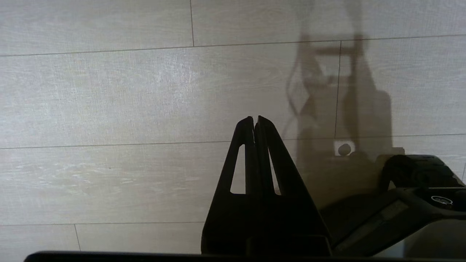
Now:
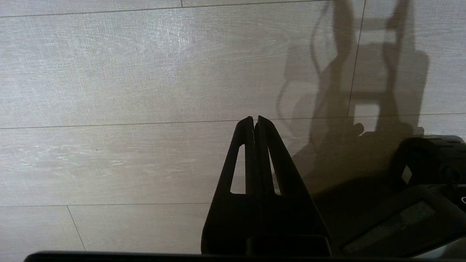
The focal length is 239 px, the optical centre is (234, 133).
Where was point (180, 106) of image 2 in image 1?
[188, 128]
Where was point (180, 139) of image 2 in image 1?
[187, 158]
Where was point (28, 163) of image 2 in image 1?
[45, 180]
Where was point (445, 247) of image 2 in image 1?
[417, 234]
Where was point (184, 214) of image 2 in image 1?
[186, 233]
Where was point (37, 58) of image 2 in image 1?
[70, 86]
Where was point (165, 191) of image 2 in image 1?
[169, 209]
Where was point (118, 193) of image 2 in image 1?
[125, 211]
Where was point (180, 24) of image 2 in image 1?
[191, 60]
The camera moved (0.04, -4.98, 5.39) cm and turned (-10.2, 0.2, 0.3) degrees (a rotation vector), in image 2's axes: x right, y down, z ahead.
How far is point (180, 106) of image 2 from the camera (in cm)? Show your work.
In image 1: (188, 128)
Lens distortion: small
Without the rotation = (188, 128) rotated by (10.2, -0.2, -0.3) degrees = (186, 85)
Parallax in y = 85 - 106 = -21 px
Pixels from centre = 85 - 133 = -48 px
Depth = (focal length × move down - pixels from centre × move ahead) / parallax = (239 × (-4.98) - (-48) × 5.39) / (-21) = (-1190.22 - (-258.72)) / (-21) = -931.5 / (-21) = 44.4 cm
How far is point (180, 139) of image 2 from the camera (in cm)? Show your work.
In image 1: (187, 158)
Lens distortion: small
Without the rotation = (187, 158) rotated by (10.2, -0.2, -0.3) degrees = (186, 116)
Parallax in y = 116 - 139 = -23 px
Pixels from centre = 116 - 133 = -17 px
Depth = (focal length × move down - pixels from centre × move ahead) / parallax = (239 × (-4.98) - (-17) × 5.39) / (-23) = (-1190.22 - (-91.63)) / (-23) = -1098.59 / (-23) = 47.8 cm
